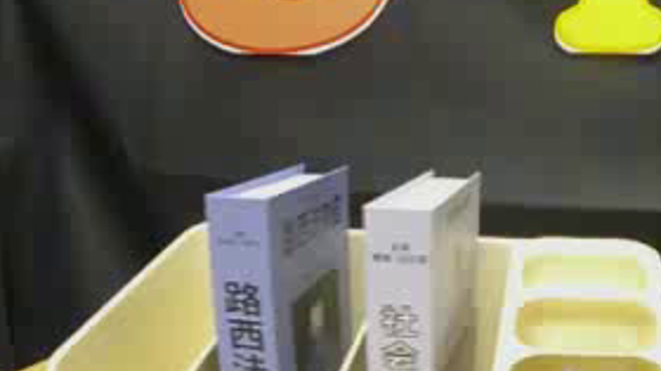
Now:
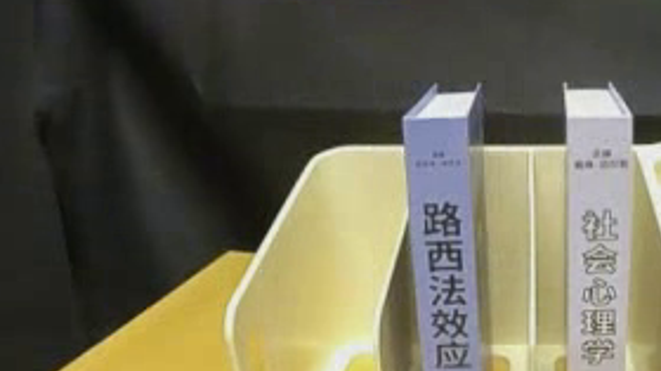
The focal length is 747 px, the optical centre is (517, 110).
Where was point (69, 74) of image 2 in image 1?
[19, 128]
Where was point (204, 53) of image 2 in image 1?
[138, 116]
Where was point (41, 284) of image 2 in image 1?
out of view
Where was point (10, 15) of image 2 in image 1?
out of view
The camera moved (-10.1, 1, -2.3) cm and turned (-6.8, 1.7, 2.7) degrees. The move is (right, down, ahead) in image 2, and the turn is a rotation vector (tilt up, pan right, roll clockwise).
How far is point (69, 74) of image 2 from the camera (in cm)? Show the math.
In image 1: (19, 128)
Lens distortion: too large to triangulate
Estimated depth ≈ 76.5 cm
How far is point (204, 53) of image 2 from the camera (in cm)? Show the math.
In image 1: (138, 116)
Lens distortion: too large to triangulate
Estimated depth ≈ 75.4 cm
